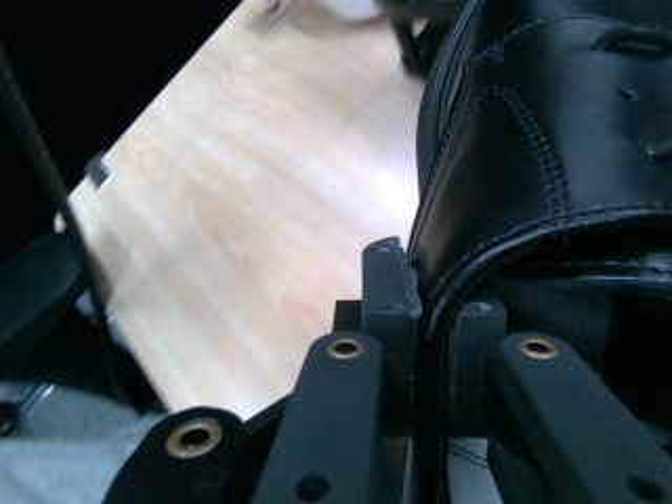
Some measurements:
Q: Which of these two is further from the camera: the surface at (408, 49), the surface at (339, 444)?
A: surface at (408, 49)
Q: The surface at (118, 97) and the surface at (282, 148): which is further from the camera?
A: surface at (118, 97)
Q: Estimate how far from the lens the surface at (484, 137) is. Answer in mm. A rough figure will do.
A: 93
